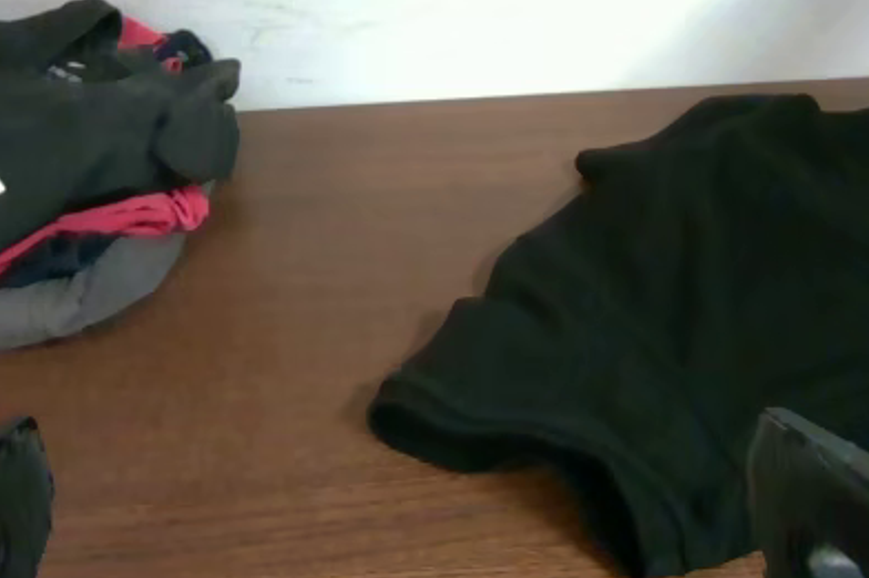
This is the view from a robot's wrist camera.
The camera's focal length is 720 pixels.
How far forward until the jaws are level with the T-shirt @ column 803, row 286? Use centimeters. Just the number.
24.8
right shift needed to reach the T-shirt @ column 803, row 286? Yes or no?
Yes.
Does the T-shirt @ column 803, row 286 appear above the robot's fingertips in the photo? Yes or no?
Yes.
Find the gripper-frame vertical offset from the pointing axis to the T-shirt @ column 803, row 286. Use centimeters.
13.7 down
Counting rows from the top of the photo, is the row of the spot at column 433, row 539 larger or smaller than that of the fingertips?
Larger.
